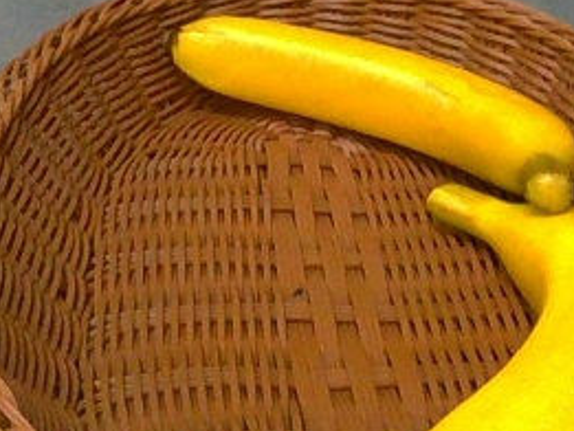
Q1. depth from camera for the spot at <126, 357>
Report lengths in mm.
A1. 296 millimetres from the camera.

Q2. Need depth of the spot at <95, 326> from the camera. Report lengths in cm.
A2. It's 30.4 centimetres away.

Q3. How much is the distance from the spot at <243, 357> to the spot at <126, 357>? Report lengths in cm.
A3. Looks like 3.9 centimetres.

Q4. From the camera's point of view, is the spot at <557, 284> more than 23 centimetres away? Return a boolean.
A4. true

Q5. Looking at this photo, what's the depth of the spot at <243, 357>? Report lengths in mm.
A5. I'd say 301 millimetres.

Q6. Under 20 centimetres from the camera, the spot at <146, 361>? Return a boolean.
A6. false

